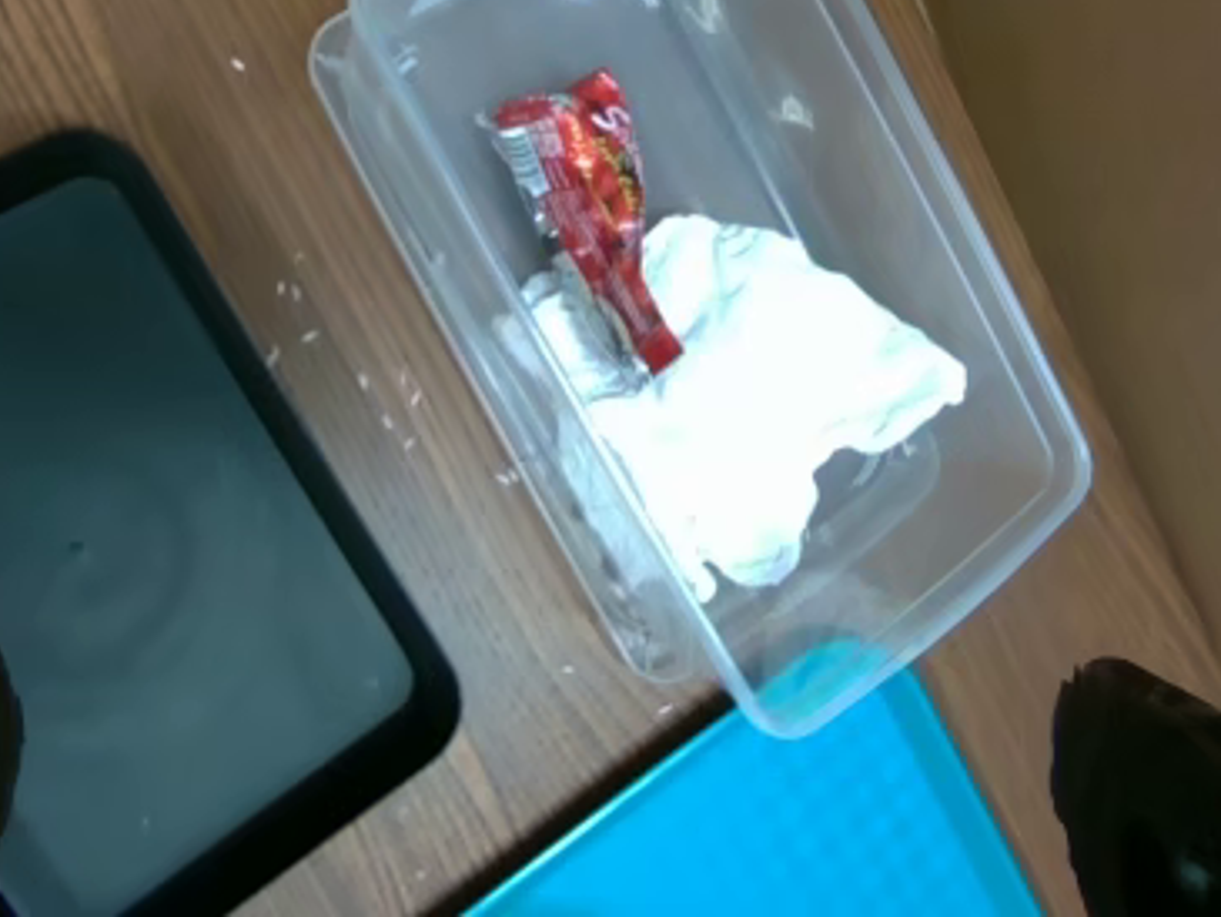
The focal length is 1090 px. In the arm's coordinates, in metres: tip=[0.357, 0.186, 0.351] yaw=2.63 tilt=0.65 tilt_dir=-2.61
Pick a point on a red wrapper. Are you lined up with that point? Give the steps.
Red wrapper: at (563, 132)
Spot straight below the gripper: (215, 482)
Error right in the picture ≈ 0.138 m
Error up in the picture ≈ 0.149 m
Picture right, in the arm's axes = (cos(yaw), sin(yaw)) = (cos(2.63), sin(2.63)) = (-0.872, 0.490)
Picture up, in the arm's axes = (-sin(yaw), cos(yaw)) = (-0.490, -0.872)
Move = error right * picture right + error up * picture up = 0.138 * (-0.872, 0.490) + 0.149 * (-0.490, -0.872) = (-0.193, -0.062) m
Target = tip + move = (0.357, 0.186) + (-0.193, -0.062) = (0.164, 0.124) m
Length of the move = sqrt((-0.193)^2 + (-0.062)^2) = 0.203 m
Lined up (within 0.02 m)? 0.203 >= 0.02, so no
